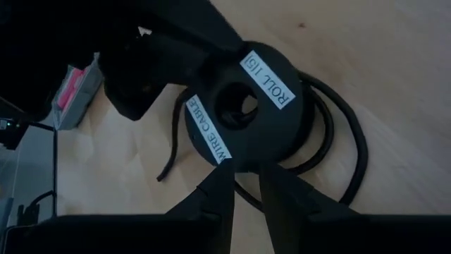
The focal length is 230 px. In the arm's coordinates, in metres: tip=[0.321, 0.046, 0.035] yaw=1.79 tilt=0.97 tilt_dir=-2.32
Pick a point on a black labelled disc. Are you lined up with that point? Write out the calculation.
Black labelled disc: pixel (263, 134)
Going straight down, the gripper lands at: (255, 168)
Error right in the image ≈ 0.006 m
Error up in the image ≈ 0.015 m
Image right, in the arm's axes = (cos(yaw), sin(yaw)) = (cos(1.79), sin(1.79)) = (-0.217, 0.976)
Image up, in the arm's axes = (-sin(yaw), cos(yaw)) = (-0.976, -0.217)
Move = error right * image right + error up * image up = 0.006 * (-0.217, 0.976) + 0.015 * (-0.976, -0.217) = (-0.016, 0.003) m
Goal = tip + move = (0.321, 0.046) + (-0.016, 0.003) = (0.305, 0.049) m
Length of the move = sqrt((-0.016)^2 + 0.003^2) = 0.016 m
Lined up (within 0.02 m)? 0.016 < 0.02, so yes
